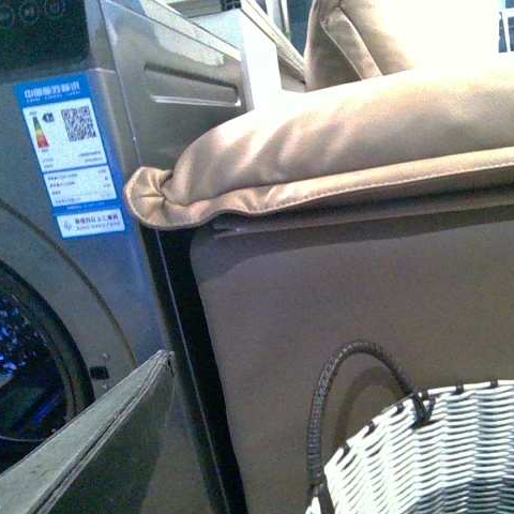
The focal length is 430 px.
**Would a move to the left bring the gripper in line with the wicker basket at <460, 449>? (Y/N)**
N

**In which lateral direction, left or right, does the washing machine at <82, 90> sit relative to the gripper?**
Left, as far as I can tell.

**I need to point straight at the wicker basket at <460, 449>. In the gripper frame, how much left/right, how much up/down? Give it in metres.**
To line the gripper up with the wicker basket at <460, 449> in its own frame, it should move 0.153 metres right and 0.314 metres down.

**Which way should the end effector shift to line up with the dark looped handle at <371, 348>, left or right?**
Easy: right.

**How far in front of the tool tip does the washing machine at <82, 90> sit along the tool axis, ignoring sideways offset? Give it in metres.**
The washing machine at <82, 90>: 0.291 metres.

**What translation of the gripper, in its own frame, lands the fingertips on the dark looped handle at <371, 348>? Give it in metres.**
Move 0.050 metres right, 0.182 metres down and 0.209 metres forward.

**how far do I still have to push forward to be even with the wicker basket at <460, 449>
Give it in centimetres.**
Looks like 20.5 centimetres.

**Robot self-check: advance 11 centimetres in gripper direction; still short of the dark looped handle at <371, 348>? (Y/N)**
Y

